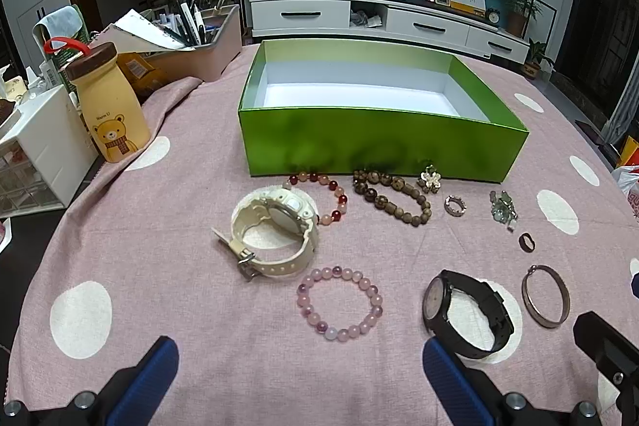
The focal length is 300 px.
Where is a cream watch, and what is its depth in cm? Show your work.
Location: (281, 206)
Opposite edges: (237, 261), (314, 209)
Apparent size = √((314 - 237)² + (261 - 209)²) = 93 px
Real size ≈ 6.5 cm
Distance = focal length · real size / apparent size = 300 · 6.5 / 93 = 21.0 cm
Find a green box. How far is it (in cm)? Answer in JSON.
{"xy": [365, 86], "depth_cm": 37.8}
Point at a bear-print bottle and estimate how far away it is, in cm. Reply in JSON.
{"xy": [112, 110], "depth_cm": 25.5}
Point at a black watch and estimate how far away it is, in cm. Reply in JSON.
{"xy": [437, 296], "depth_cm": 18.1}
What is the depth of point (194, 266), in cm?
22.4
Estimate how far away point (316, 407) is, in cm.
16.7
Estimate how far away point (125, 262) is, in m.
0.227
